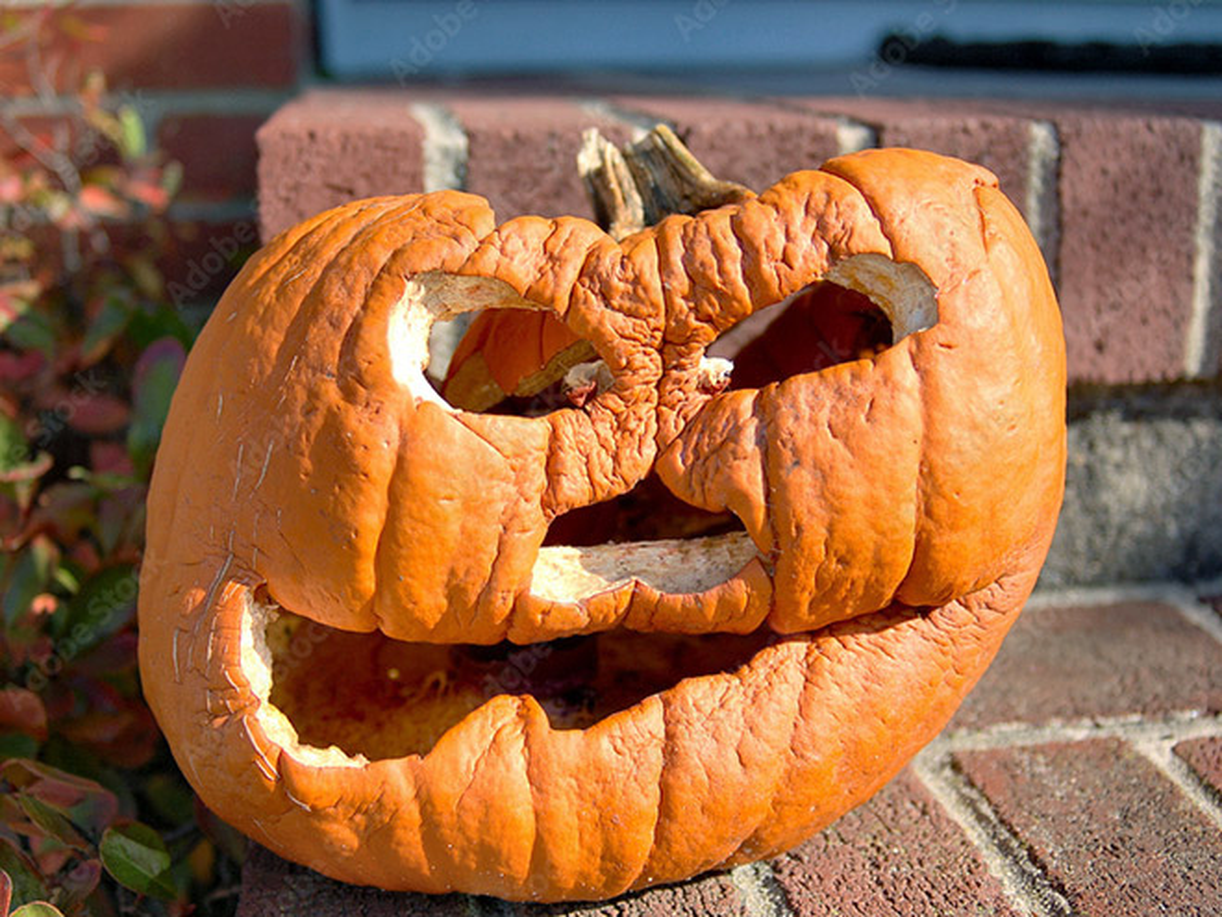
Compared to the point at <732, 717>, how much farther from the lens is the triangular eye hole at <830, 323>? 72 millimetres
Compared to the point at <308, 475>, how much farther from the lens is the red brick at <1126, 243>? 156 millimetres
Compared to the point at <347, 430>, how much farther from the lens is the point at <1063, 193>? 152 millimetres
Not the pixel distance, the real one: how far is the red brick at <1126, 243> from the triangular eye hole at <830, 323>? 140 millimetres
